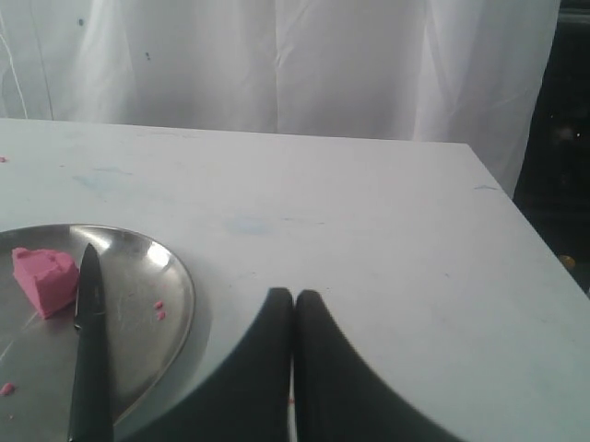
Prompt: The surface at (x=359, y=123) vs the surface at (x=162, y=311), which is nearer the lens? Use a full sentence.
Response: In the depth comparison of the surface at (x=359, y=123) and the surface at (x=162, y=311), the closer one is the surface at (x=162, y=311).

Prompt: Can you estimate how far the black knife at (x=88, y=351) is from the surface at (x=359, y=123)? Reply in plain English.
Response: Straight-line distance, the surface at (x=359, y=123) to the black knife at (x=88, y=351): 59.3 cm.

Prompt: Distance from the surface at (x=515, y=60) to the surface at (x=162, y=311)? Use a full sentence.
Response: The estimated distance from the surface at (x=515, y=60) to the surface at (x=162, y=311) is 66.5 cm.

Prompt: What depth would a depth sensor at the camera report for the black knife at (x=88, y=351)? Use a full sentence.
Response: The camera depth at the black knife at (x=88, y=351) is 33.2 cm.

